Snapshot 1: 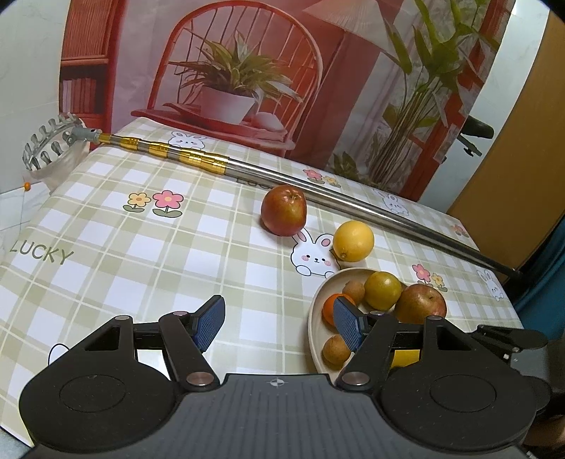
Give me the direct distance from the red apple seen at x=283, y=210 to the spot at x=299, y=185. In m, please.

0.117m

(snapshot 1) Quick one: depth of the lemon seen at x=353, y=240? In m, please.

0.325m

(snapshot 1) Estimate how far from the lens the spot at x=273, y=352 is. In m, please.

0.228m

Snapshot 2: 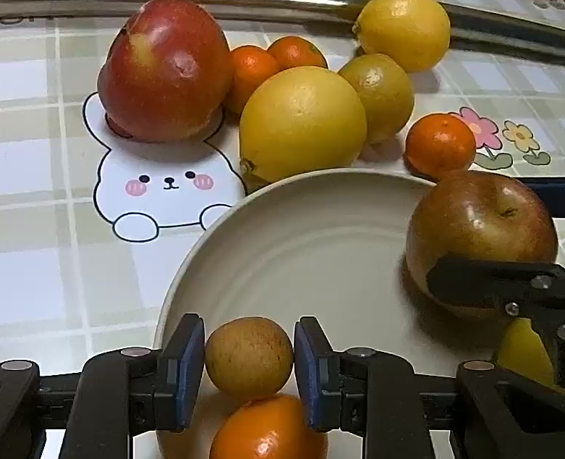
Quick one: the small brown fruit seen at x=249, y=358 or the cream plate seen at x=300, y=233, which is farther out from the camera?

the cream plate

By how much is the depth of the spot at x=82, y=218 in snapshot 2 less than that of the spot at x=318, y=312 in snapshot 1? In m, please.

0.045m

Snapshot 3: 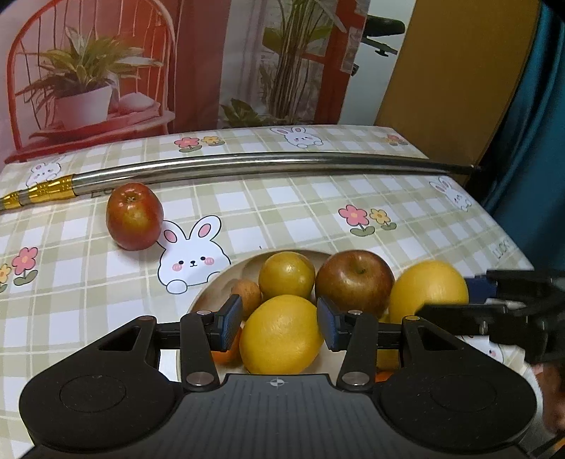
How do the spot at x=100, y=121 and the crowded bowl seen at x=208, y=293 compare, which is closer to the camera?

the crowded bowl seen at x=208, y=293

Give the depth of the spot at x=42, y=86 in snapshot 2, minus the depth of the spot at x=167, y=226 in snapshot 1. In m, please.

-0.041m

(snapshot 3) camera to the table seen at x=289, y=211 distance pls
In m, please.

0.316m

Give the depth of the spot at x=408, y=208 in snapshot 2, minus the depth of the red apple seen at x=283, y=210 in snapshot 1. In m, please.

-0.070m

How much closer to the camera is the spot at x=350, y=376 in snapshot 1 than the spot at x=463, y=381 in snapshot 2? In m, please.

0.032m

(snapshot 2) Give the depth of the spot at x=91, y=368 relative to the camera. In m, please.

0.094m

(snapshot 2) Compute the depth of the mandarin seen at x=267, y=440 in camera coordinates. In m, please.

0.142m

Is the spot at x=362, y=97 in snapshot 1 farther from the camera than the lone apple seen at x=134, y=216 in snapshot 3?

yes

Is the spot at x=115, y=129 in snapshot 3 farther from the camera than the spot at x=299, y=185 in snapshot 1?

yes

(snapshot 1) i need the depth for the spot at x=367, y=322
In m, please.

0.102m

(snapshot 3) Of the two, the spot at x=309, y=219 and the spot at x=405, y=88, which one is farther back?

the spot at x=405, y=88

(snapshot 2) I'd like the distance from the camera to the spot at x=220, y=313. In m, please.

0.201m

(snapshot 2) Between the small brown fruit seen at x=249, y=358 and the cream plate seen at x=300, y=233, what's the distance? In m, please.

0.093m

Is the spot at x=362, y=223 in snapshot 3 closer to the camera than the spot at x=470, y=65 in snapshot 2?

yes

